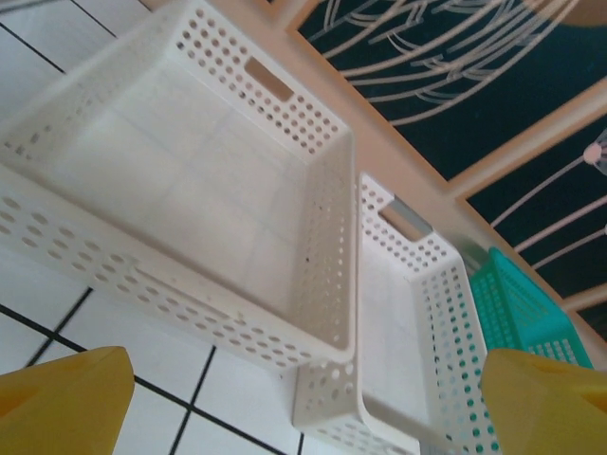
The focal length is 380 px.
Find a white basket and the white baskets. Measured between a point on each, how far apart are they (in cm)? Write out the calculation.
White basket: at (143, 285), depth: about 23.6 cm
White baskets: at (191, 190), depth: about 36.0 cm
Gap across the image: about 7.4 cm
Depth gap = 36.0 - 23.6 = 12.4 cm
Distance = sqrt(gap across the image^2 + depth gap^2) = sqrt(7.4^2 + 12.4^2) = 14.4 cm
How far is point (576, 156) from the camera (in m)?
0.511
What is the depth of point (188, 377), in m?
0.267
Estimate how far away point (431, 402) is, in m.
0.429
